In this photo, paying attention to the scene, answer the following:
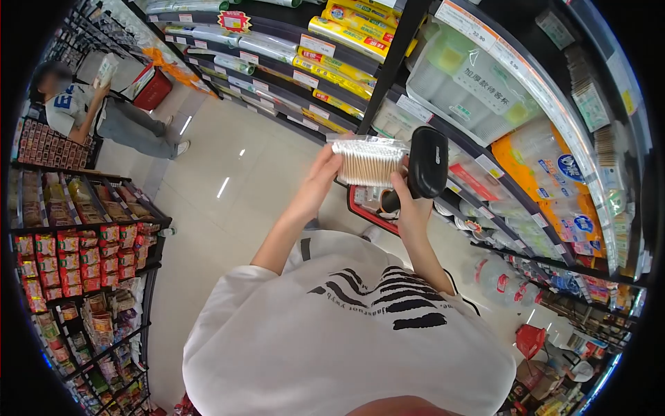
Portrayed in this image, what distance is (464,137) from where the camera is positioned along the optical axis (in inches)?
18.10

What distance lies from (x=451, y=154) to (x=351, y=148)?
0.449 meters

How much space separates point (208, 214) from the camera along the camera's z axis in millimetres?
1373

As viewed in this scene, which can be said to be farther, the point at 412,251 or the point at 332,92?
the point at 332,92

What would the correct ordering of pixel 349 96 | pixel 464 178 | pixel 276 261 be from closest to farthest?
pixel 276 261 → pixel 349 96 → pixel 464 178

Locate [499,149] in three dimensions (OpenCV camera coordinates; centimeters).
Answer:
(42.5, -13.4, 41.5)

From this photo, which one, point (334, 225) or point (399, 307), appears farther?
point (334, 225)

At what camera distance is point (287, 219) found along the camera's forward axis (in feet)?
1.056

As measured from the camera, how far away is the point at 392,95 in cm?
48.4

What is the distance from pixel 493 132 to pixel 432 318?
43.1 cm

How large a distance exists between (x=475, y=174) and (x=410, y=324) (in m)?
0.608

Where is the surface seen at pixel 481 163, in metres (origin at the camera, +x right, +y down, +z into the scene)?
(0.414, -0.108, 0.487)

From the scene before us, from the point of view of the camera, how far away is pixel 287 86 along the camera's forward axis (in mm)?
824

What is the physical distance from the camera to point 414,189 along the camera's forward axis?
11.08 inches

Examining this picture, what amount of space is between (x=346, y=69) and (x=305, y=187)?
0.434 m

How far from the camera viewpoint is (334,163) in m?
0.304

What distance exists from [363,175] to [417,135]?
4.21 inches

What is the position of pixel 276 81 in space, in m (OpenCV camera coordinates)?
(-0.263, -0.542, 0.825)

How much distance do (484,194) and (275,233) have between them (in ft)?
2.515

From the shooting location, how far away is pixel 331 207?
5.052ft

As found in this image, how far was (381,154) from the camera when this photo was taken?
289mm

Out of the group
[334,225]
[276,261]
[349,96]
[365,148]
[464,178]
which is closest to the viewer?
[365,148]

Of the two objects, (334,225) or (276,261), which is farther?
(334,225)
